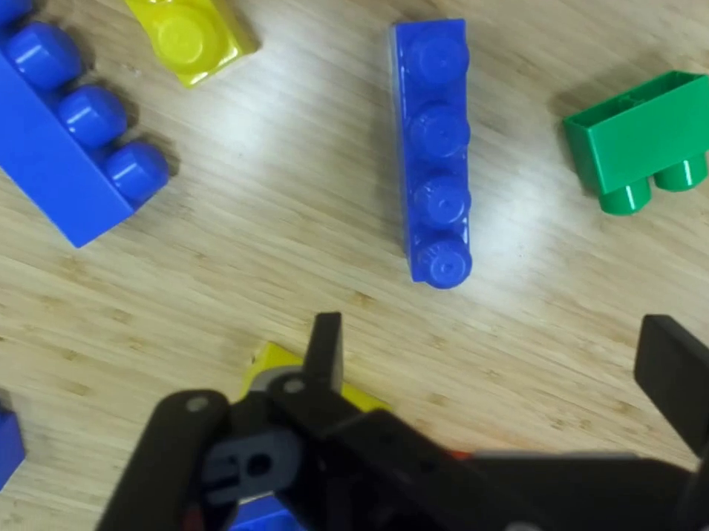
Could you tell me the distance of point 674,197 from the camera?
1.013 feet

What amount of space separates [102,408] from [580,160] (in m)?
0.33

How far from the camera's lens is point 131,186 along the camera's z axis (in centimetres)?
27.7

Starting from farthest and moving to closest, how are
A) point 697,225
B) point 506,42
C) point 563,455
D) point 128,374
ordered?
point 128,374
point 697,225
point 506,42
point 563,455

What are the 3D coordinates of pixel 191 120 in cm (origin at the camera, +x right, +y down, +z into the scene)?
(-8.4, -7.6, 29.2)

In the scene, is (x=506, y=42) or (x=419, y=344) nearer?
(x=506, y=42)

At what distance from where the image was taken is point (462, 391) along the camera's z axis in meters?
0.36

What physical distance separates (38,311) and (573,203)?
32.1 cm

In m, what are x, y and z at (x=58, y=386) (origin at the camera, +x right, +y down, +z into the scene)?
(-0.185, 0.076, 0.356)

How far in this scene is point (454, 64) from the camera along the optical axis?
0.23 metres

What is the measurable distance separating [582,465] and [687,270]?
29.4 cm

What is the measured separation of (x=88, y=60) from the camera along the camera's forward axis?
0.28 metres

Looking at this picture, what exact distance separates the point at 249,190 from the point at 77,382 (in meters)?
0.17

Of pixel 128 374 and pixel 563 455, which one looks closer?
pixel 563 455

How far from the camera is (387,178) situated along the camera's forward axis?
0.997 ft

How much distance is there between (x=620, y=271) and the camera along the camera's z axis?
0.33 meters

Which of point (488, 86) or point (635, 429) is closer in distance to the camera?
point (488, 86)

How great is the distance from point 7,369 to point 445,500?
358mm

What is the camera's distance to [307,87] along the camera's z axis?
0.28 m

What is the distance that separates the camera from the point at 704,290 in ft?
1.10

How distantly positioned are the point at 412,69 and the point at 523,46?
8.3cm

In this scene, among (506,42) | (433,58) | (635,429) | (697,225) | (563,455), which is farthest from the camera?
(635,429)

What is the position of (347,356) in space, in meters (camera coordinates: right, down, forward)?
(-0.004, 0.058, 0.351)
